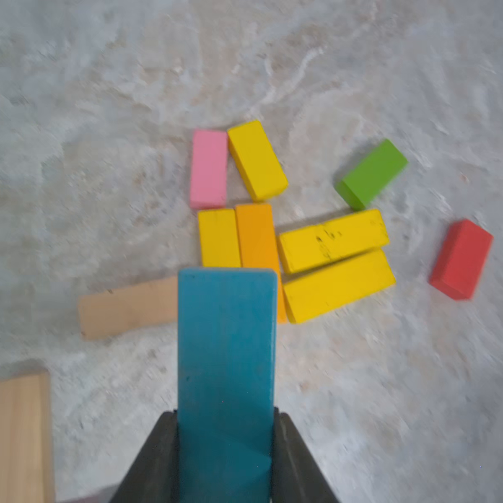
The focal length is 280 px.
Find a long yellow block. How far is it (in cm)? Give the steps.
Position in the image: (312, 247)
Edge pixels: (280, 255), (385, 226)
Span in pixels = sqrt((385 - 280)^2 + (255 - 226)^2) = 109 px
Physical span: about 8.9 cm
Distance = focal length * physical span / span in pixels = 280 * 8.9 / 109 = 22.9 cm
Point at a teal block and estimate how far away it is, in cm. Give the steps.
Position in the image: (226, 299)
Edge pixels: (178, 385), (273, 385)
Span in pixels = 273 - 178 = 95 px
Physical span: about 2.8 cm
Distance = focal length * physical span / span in pixels = 280 * 2.8 / 95 = 8.3 cm
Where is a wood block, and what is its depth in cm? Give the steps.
Position in the image: (265, 182)
Edge pixels: (239, 125), (272, 196)
Span in pixels = sqrt((272 - 239)^2 + (196 - 125)^2) = 78 px
Physical span: about 6.3 cm
Distance = focal length * physical span / span in pixels = 280 * 6.3 / 78 = 22.6 cm
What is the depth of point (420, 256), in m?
0.24
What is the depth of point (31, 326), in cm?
20.0
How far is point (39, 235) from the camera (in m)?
0.21
